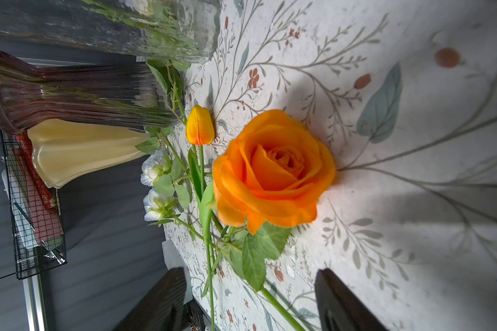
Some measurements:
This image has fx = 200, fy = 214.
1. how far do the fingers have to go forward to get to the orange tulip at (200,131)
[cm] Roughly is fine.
16cm.
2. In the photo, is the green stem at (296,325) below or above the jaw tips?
Below.
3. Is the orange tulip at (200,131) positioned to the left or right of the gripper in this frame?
Left.
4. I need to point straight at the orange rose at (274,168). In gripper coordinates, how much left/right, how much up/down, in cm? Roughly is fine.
Right: 1cm / up: 4cm.
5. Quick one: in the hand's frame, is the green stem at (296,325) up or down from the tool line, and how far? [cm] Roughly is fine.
Down: 10cm.
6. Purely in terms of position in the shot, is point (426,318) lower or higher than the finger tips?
Lower.
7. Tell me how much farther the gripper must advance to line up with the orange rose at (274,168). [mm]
30mm.
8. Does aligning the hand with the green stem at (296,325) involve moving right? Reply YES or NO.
YES.
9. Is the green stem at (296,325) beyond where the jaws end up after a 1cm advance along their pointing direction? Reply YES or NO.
YES.
